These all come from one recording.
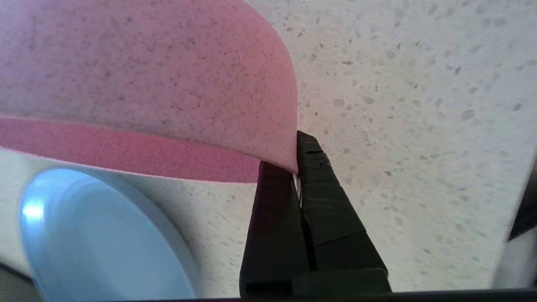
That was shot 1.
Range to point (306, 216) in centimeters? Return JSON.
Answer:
{"value_cm": 8.5}
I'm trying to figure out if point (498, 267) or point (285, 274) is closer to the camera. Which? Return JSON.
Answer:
{"value": "point (285, 274)"}
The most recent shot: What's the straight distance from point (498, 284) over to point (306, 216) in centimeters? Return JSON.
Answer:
{"value_cm": 13.4}
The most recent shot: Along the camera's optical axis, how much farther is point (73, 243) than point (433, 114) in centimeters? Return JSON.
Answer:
{"value_cm": 14.2}
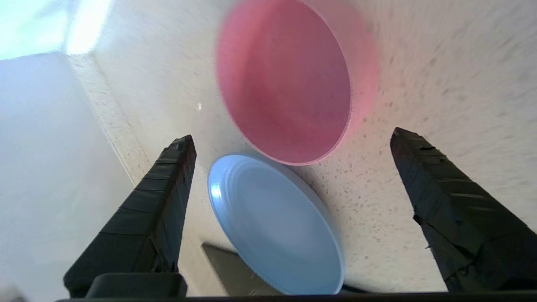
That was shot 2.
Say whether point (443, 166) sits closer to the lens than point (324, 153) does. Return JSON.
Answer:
{"value": true}
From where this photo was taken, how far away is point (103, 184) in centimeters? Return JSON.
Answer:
{"value_cm": 53.4}
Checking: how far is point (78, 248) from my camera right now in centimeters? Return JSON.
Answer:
{"value_cm": 51.5}
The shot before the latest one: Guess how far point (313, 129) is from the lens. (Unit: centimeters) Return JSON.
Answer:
{"value_cm": 15.3}
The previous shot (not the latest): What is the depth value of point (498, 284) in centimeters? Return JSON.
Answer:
{"value_cm": 14.3}
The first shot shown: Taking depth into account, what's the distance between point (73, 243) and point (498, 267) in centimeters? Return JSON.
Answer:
{"value_cm": 33.8}
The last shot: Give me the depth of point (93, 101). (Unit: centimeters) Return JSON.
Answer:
{"value_cm": 51.7}
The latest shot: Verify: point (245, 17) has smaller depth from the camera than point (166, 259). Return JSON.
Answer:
{"value": false}
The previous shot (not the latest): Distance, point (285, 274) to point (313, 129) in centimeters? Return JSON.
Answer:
{"value_cm": 9.9}
